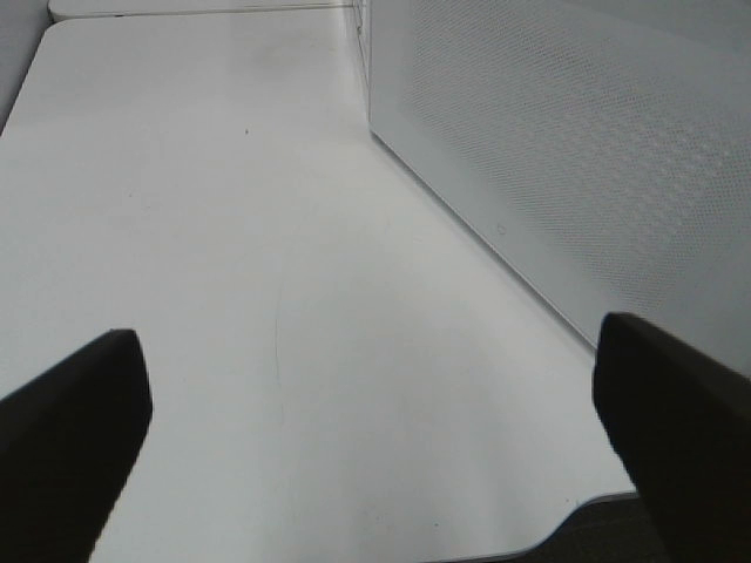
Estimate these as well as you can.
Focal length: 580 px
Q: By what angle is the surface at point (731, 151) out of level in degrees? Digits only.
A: 88
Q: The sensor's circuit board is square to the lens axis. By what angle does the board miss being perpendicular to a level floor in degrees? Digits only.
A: 54
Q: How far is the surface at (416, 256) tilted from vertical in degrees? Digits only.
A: 90
